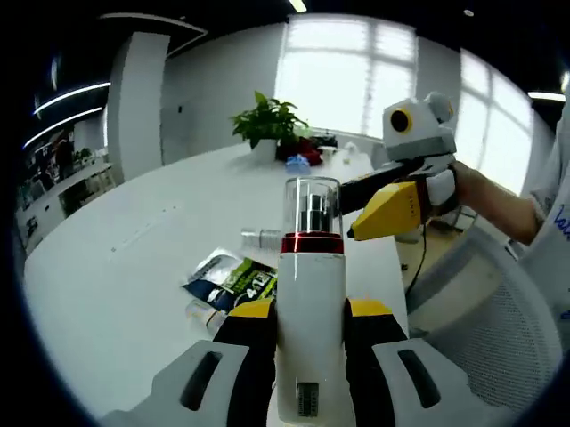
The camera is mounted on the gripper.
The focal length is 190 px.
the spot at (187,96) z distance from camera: 78.3 inches.
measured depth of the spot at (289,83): 73.7 inches.
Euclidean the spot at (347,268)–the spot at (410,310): 5.5 inches.
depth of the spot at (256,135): 32.0 inches.
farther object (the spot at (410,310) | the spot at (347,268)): The spot at (347,268).
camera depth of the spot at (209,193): 21.7 inches.
